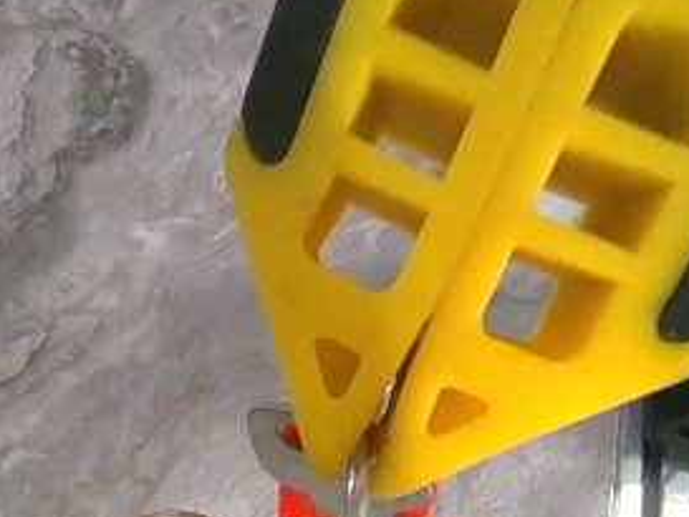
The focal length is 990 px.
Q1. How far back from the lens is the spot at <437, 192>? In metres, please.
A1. 0.095

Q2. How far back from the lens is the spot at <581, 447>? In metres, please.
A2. 0.453

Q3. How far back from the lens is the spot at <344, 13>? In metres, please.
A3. 0.092

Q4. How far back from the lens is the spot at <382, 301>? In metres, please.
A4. 0.098

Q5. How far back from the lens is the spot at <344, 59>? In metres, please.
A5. 0.093

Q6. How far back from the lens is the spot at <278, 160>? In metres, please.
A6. 0.096

